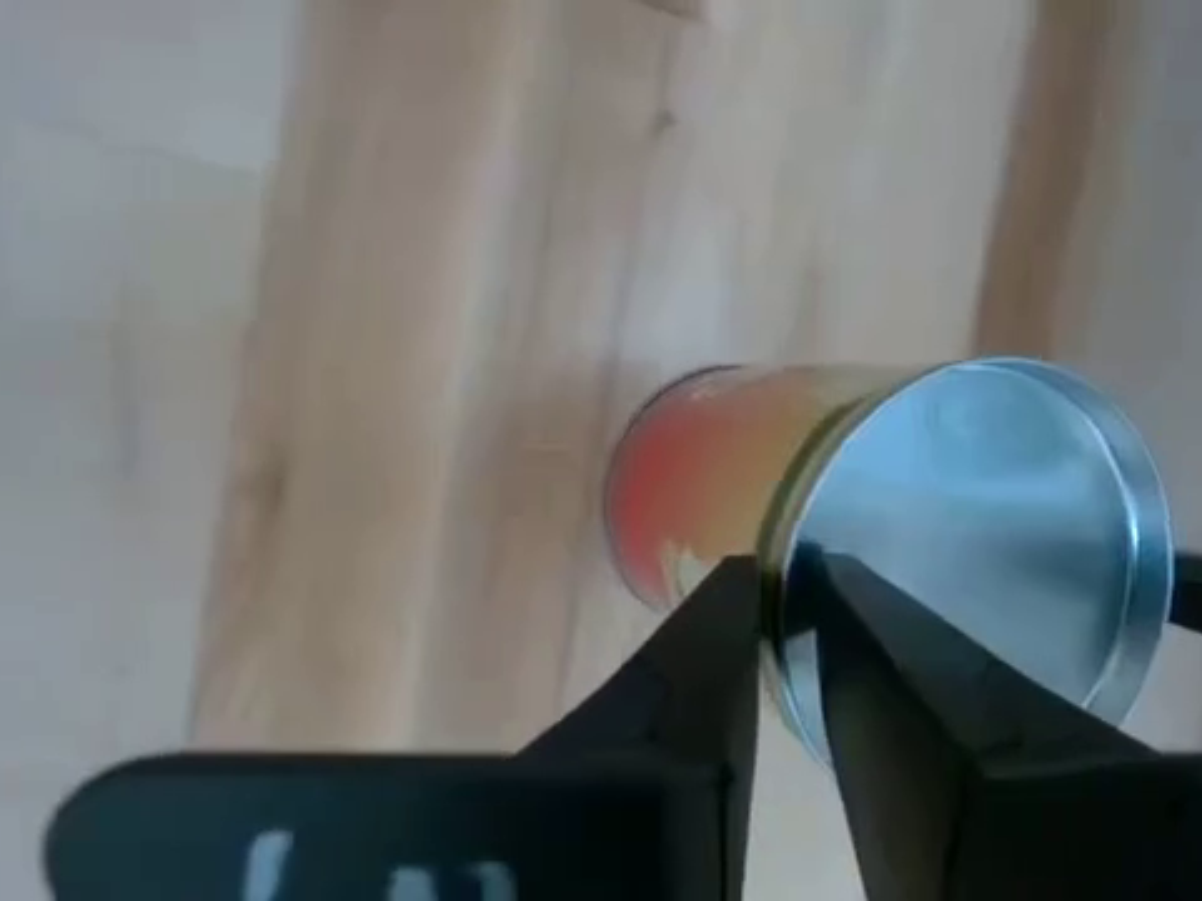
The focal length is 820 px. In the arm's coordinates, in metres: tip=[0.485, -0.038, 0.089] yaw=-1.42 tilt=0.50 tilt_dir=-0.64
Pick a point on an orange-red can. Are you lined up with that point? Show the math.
Orange-red can: at (952, 564)
Where the gripper would land: (676, 555)
Error right in the image ≈ 0.029 m
Error up in the image ≈ 0.003 m
Image right, in the arm's axes = (cos(yaw), sin(yaw)) = (cos(-1.42), sin(-1.42)) = (0.150, -0.989)
Image up, in the arm's axes = (-sin(yaw), cos(yaw)) = (0.989, 0.150)
Move = error right × image right + error up × image up = 0.029 × (0.150, -0.989) + 0.003 × (0.989, 0.150) = (0.007, -0.028) m
Goal = tip + move = (0.485, -0.038) + (0.007, -0.028) = (0.492, -0.066) m
Distance to move = √(0.007² + (-0.028)²) = 0.029 m
Lined up (within 0.02 m)? 0.029 ≥ 0.02, so no
